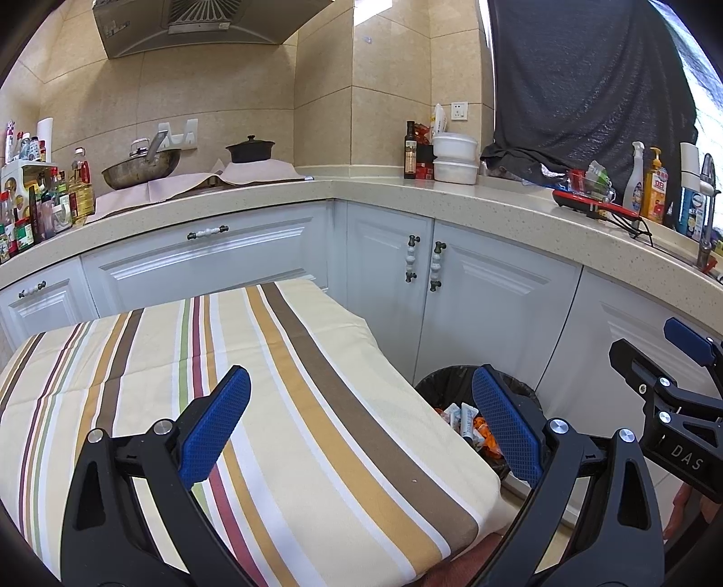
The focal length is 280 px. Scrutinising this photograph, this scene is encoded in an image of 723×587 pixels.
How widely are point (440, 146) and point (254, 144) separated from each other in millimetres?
682

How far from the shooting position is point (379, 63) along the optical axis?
2.670ft

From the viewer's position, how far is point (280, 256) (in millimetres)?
824

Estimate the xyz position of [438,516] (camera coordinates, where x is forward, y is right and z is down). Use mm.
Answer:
(156, 57, 171)

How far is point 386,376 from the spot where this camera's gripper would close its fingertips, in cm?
19.0

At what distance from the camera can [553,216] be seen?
0.363 meters

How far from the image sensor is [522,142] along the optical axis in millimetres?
848

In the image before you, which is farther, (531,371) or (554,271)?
(531,371)

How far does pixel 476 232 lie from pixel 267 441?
50.2 cm

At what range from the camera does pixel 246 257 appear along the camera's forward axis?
2.473ft

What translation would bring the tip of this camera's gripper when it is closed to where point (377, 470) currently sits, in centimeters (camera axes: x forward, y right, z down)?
(6.8, 1.2, 11.5)

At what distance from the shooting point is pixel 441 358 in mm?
687

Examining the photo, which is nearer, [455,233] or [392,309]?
[455,233]

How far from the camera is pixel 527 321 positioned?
474mm

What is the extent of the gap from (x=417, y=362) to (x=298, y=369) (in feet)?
1.712

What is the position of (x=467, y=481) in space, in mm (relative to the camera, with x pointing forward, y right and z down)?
(183, 87, 159)

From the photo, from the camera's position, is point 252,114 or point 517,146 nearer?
point 517,146

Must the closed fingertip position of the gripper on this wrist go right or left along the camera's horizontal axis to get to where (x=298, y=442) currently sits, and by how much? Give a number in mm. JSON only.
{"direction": "left", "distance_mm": 59}

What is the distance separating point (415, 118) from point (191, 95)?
3.279 ft

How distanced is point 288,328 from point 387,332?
48.9 centimetres

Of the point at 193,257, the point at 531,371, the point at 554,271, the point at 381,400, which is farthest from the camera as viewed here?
the point at 193,257

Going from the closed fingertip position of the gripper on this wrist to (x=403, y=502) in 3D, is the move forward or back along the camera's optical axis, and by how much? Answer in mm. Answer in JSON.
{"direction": "forward", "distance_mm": 39}

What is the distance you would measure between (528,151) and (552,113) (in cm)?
21.4

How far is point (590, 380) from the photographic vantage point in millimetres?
372

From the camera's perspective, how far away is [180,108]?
31.93 inches

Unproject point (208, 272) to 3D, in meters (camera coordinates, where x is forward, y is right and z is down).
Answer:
(0.691, -0.428, -0.055)

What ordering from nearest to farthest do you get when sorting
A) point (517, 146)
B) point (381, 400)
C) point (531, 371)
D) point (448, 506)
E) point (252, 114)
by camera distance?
point (448, 506)
point (381, 400)
point (531, 371)
point (517, 146)
point (252, 114)
